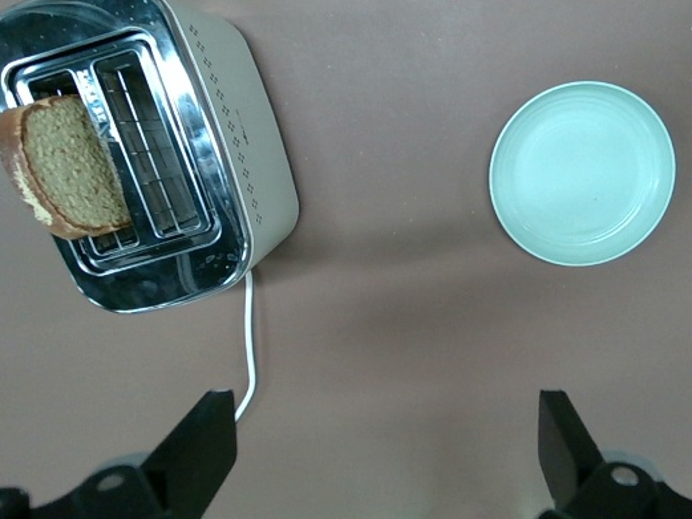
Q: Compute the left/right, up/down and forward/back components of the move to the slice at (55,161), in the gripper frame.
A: Left by 0.251 metres, then up by 0.076 metres, then forward by 0.207 metres
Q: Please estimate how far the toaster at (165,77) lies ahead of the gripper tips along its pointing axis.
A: 0.226 metres
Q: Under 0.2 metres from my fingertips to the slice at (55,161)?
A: No
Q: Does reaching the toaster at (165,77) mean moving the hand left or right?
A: Left
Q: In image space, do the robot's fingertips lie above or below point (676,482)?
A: Above
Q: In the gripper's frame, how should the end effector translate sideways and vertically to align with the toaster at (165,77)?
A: Left by 0.179 metres, then up by 0.138 metres
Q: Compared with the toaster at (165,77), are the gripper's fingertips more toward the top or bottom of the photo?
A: Bottom
